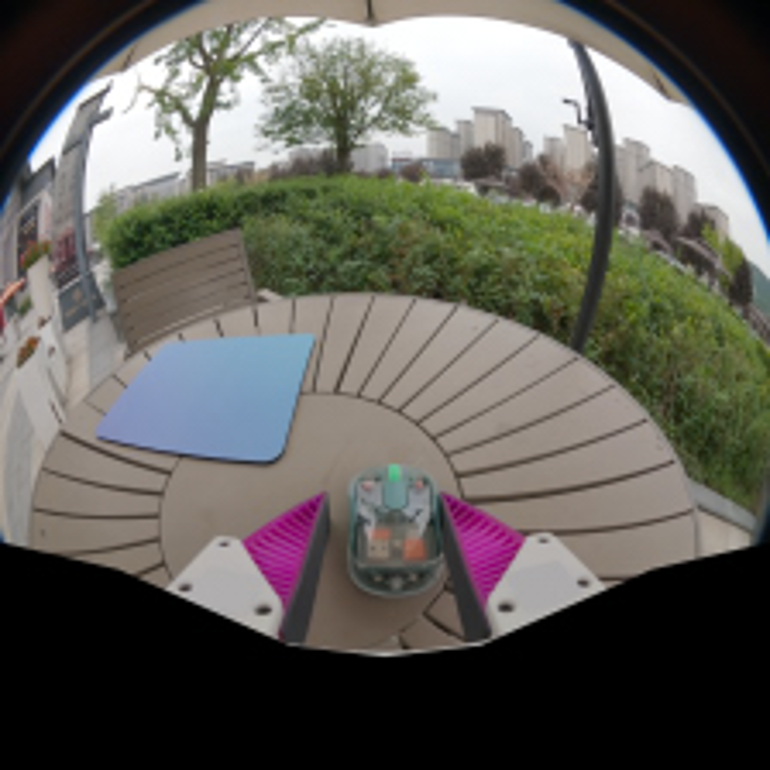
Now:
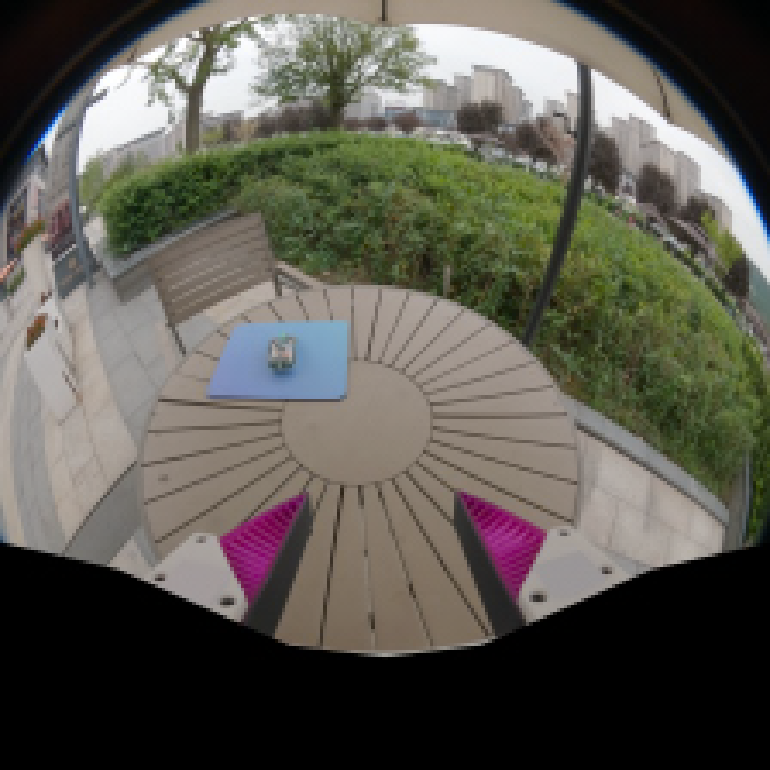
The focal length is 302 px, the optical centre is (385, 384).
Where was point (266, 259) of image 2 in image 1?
[245, 283]
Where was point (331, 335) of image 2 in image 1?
[285, 354]
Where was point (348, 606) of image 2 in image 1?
out of view
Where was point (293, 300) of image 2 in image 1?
[249, 313]
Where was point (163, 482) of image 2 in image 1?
[41, 538]
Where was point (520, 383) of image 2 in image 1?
[605, 422]
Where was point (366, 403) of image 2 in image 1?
[321, 475]
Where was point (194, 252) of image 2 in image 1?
[162, 272]
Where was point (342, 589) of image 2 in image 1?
out of view
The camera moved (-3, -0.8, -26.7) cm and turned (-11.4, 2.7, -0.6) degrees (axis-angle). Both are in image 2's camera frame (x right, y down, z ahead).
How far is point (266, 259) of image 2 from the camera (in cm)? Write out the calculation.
Match in image 1: (245, 283)
Lens distortion: too large to triangulate
Estimated depth ≈ 104.8 cm
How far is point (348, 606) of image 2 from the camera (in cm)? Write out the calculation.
Match in image 1: out of view, so can't triangulate
Estimated depth ≈ 28.9 cm
